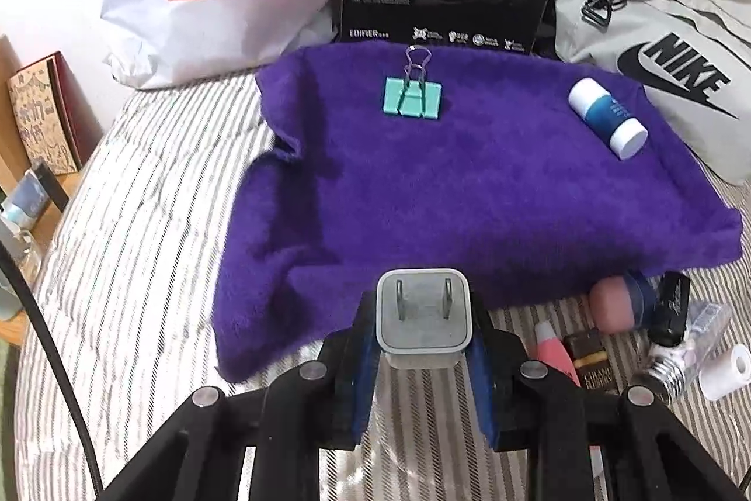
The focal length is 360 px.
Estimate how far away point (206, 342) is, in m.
0.151
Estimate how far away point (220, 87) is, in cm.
27.9
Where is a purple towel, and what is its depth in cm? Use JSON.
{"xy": [456, 197], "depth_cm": 22.4}
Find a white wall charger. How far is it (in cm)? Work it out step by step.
Pixel: (424, 317)
Endpoints: (375, 320), (471, 318)
Span in pixels = √((471 − 375)² + (320 − 318)²) = 96 px
Real span ≈ 2.7 cm
Depth = focal length × real span / span in pixels = 360 × 2.7 / 96 = 10.1 cm
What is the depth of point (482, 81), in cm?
29.9
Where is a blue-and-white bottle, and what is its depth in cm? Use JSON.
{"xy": [605, 118], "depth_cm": 27.1}
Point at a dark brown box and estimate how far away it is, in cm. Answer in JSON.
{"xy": [594, 366], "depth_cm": 16.0}
